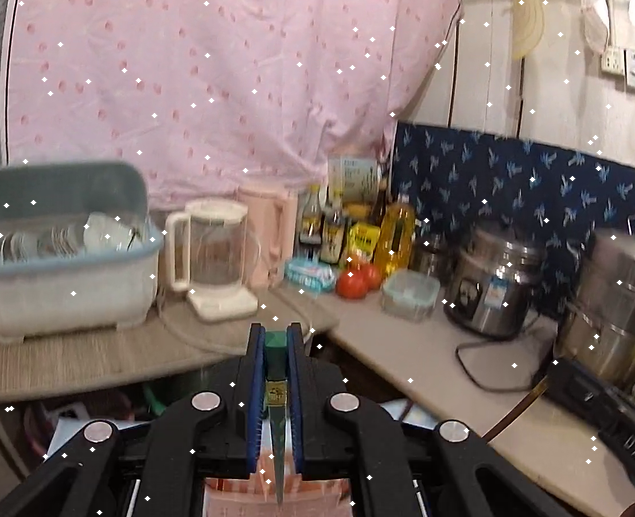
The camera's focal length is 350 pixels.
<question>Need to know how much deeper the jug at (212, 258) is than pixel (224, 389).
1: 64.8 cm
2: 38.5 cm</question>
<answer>1</answer>
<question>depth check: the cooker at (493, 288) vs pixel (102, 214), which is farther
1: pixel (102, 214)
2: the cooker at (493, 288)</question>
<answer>2</answer>
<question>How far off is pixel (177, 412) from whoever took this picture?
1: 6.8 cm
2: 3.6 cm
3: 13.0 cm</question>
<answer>1</answer>
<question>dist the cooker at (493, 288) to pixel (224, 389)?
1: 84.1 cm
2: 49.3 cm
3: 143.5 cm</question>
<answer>1</answer>
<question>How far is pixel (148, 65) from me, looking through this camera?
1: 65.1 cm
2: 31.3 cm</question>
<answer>1</answer>
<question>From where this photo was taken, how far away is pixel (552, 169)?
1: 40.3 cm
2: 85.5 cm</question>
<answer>2</answer>
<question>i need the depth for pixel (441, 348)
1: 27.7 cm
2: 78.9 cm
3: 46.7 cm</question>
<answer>2</answer>
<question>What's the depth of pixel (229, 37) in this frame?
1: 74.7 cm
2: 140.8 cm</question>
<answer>1</answer>
